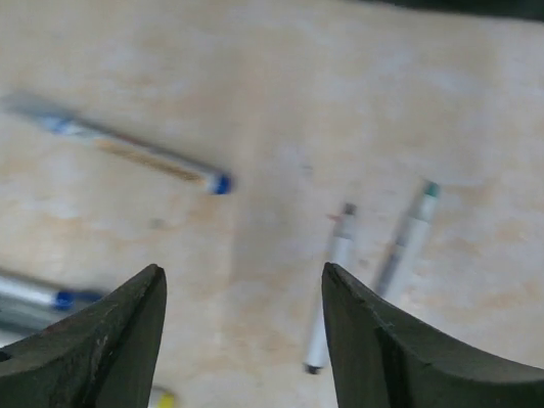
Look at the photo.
Q: How much distance separates the camera from pixel 34,94? (in centimeters) Reply in plain English.
A: It's about 24.0 centimeters away.
Q: Could you estimate how far pixel 73,221 is from the camera? (in centimeters) Reply in plain English.
A: I'd say 23.8 centimeters.
Q: I'd like to know the distance between pixel 73,221 and pixel 34,94. (in centimeters) Reply in plain English.
A: About 7.4 centimeters, straight-line.
Q: Guess how far pixel 409,196 is from the lens. (in centimeters) Reply in plain English.
A: 22.8 centimeters, roughly.
Q: How distant is pixel 58,333 from pixel 480,279? (in centimeters) Reply in plain English.
A: Close to 20.4 centimeters.
Q: depth from camera for pixel 415,347
(in centimeters) Reply in plain English.
A: About 8.2 centimeters from the camera.
